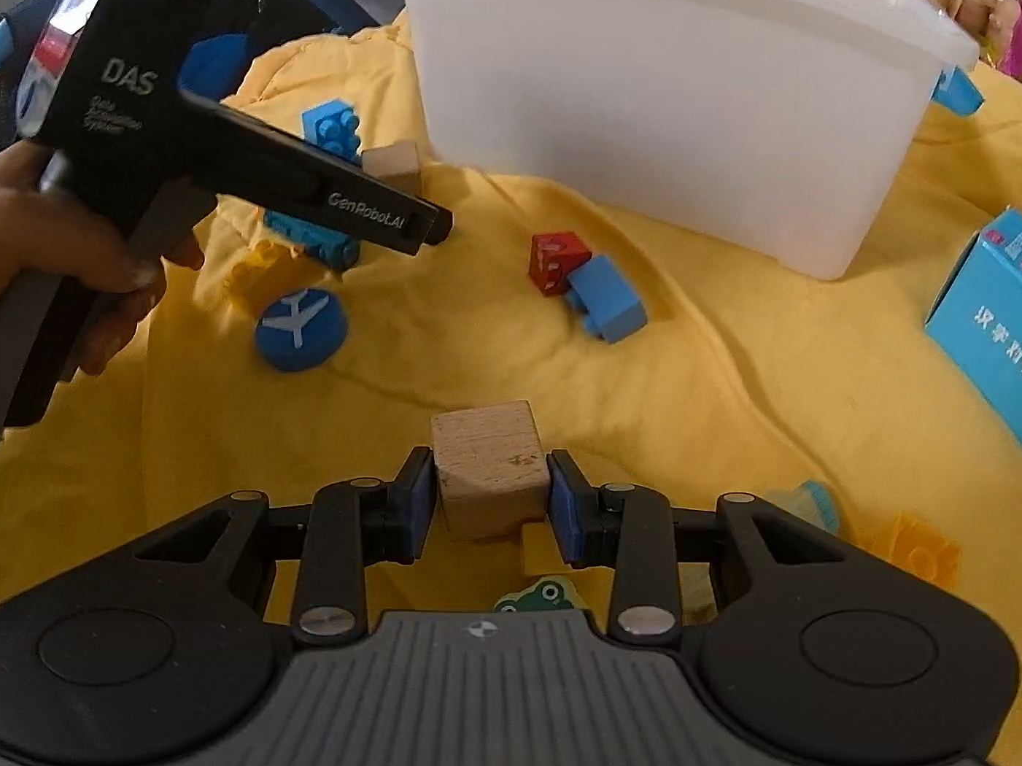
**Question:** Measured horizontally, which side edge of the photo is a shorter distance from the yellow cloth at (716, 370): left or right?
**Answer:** Right.

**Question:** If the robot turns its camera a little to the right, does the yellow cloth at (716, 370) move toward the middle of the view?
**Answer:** Yes.

